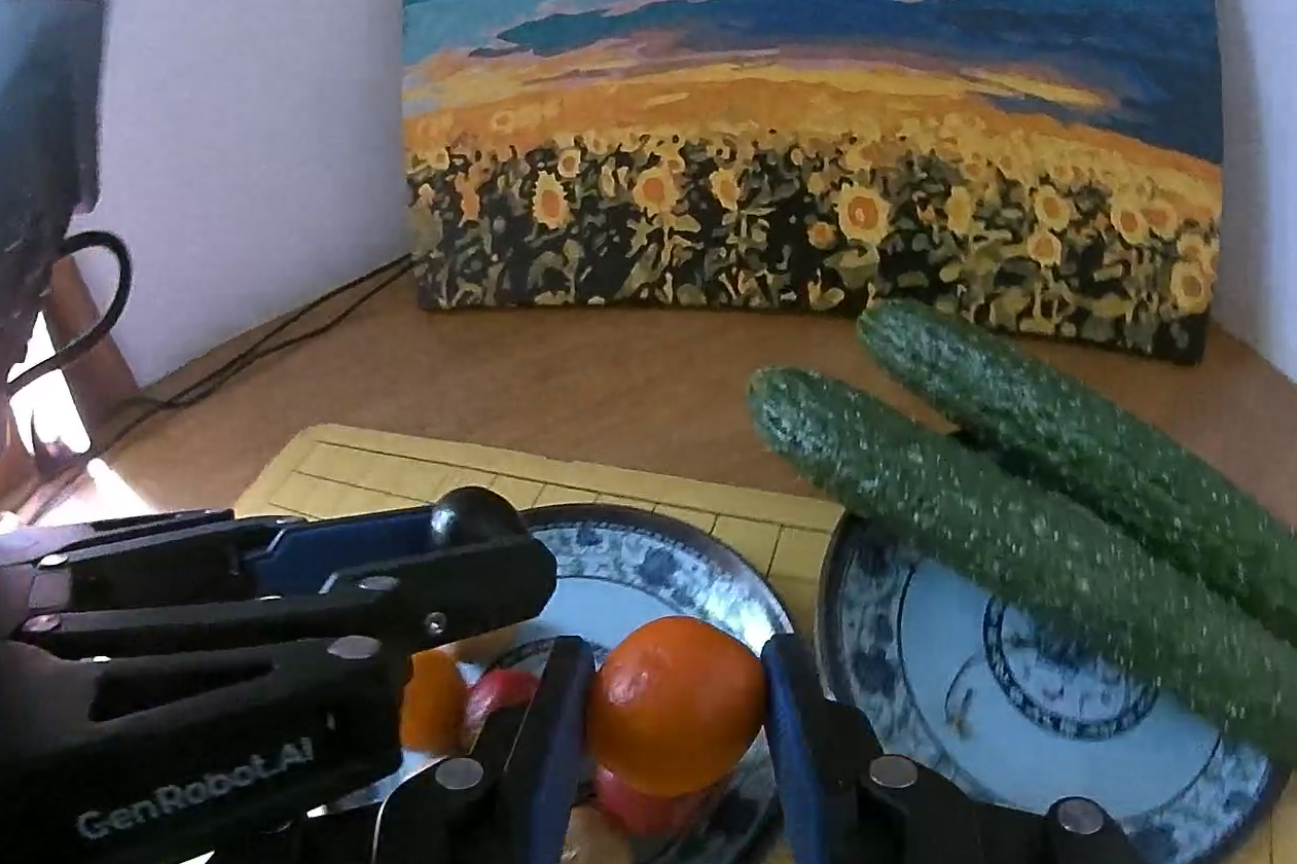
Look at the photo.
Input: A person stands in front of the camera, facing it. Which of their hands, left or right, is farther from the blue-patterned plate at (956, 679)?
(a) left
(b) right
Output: b
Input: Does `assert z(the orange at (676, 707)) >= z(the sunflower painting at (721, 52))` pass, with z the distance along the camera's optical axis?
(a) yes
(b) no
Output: b
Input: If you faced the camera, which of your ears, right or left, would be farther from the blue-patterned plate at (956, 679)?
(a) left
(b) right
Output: b
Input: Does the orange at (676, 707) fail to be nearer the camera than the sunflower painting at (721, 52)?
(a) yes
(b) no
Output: b
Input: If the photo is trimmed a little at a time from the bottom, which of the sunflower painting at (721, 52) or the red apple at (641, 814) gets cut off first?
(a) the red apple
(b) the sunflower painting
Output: a
